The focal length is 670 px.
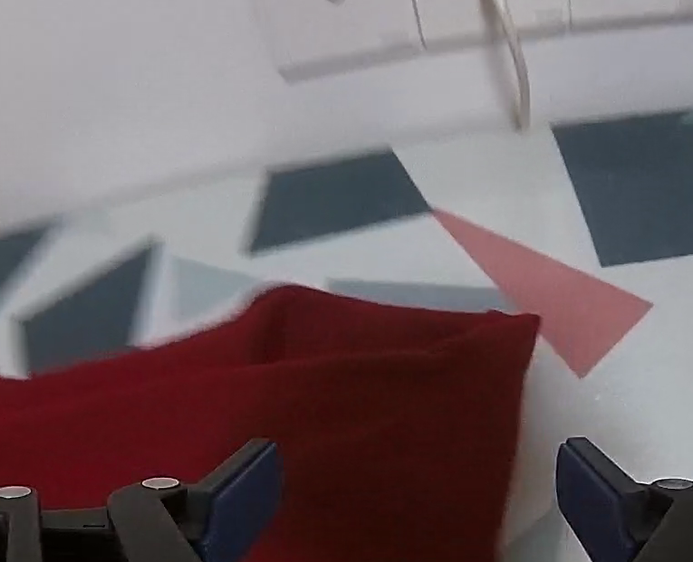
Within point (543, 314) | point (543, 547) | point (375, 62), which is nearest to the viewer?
point (543, 547)

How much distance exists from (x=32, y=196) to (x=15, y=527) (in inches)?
16.63

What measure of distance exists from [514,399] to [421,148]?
187mm

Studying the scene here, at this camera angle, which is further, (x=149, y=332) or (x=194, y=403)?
(x=149, y=332)

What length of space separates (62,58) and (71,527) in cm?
35.9

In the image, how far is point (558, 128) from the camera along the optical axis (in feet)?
1.240

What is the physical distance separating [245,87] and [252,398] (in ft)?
0.670

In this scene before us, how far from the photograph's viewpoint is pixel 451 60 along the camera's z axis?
365 mm

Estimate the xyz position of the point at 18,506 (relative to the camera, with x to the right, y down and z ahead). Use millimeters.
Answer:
(-48, 32, 85)

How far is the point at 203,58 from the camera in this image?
0.373 meters

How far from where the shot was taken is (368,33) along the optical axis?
35.6 centimetres

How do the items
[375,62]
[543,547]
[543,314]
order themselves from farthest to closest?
[375,62] > [543,314] > [543,547]

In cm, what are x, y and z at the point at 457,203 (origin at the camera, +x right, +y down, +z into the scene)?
(5.9, -4.2, 35.5)

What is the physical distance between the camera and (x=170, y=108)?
398 millimetres

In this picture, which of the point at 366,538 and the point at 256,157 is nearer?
the point at 366,538

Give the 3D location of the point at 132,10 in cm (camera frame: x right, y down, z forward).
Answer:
(-12.4, -15.3, 35.0)

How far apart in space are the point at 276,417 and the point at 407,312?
75 millimetres

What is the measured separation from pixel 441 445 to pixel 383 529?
1.56 inches

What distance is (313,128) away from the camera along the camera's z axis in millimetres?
404

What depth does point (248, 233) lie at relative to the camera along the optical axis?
0.383 metres

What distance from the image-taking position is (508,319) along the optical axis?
282mm

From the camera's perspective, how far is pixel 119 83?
0.385 metres

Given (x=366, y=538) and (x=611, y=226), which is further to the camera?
(x=611, y=226)
